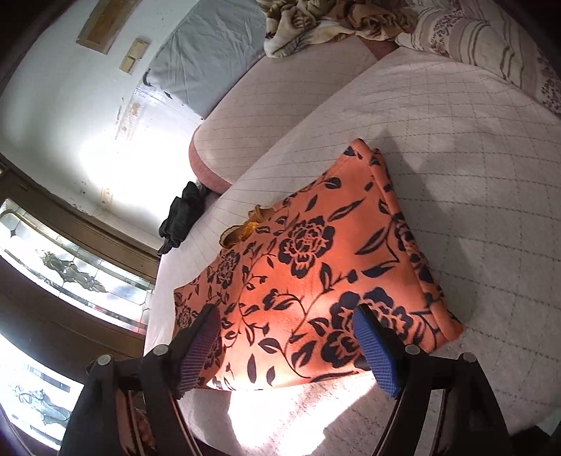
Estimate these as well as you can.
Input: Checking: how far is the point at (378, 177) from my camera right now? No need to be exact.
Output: ~20 centimeters.
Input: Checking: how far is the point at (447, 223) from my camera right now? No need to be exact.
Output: ~15 centimeters.
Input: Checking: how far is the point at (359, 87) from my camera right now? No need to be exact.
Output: ~37 centimeters.
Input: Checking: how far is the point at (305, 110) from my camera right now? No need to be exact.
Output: ~52 centimeters.
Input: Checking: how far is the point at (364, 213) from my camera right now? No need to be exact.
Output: ~19 centimeters.
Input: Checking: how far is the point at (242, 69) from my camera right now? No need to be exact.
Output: ~52 centimeters.
